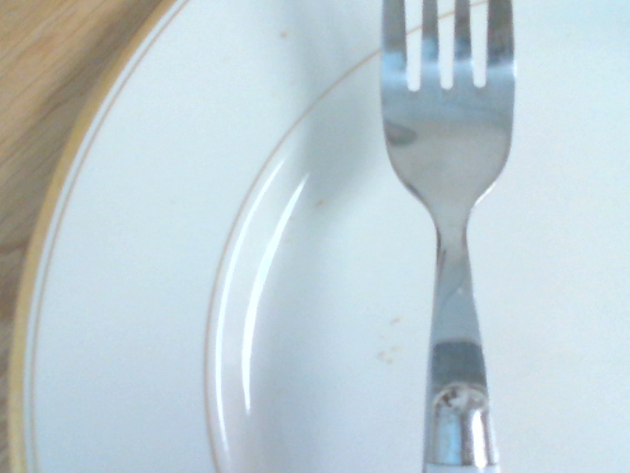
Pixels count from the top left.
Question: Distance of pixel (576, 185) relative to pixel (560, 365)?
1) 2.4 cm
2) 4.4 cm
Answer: 2)

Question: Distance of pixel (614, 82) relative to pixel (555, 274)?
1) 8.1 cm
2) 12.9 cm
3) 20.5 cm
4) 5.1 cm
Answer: 4)

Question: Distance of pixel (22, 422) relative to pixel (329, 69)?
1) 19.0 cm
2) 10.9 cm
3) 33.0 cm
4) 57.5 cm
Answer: 2)

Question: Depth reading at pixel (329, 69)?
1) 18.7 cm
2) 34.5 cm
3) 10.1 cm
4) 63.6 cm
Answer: 1)

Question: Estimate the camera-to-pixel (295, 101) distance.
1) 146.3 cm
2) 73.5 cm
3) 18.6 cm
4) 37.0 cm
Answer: 3)

